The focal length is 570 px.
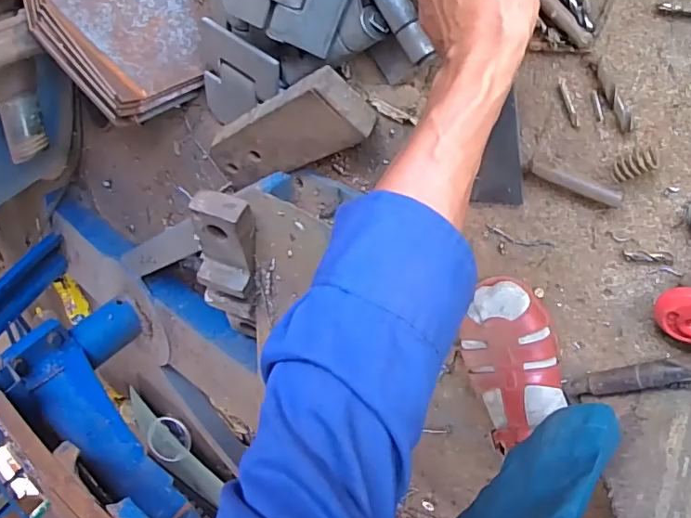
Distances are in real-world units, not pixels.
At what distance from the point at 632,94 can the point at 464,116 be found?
15.8 cm

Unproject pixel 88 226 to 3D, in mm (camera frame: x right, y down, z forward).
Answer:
(-471, -50, 954)

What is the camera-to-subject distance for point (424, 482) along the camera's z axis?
76.7 cm

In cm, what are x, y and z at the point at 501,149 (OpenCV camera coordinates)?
(12.7, -9.1, 45.4)

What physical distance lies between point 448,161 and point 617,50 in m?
0.176

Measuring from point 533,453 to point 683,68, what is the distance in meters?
0.304

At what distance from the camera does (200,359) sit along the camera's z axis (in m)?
0.831

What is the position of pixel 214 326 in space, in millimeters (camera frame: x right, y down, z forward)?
(-191, 94, 801)

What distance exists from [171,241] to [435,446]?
43.1cm

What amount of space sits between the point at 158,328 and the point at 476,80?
0.685 metres

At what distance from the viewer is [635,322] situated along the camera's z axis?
0.454 meters

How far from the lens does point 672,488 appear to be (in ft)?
1.246

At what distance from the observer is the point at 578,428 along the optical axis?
14.27 inches

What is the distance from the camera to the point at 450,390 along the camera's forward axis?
2.085 feet

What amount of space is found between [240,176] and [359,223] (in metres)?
0.342

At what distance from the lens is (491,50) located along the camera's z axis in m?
0.312

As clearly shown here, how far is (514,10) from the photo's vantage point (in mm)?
309

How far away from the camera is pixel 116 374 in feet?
4.220
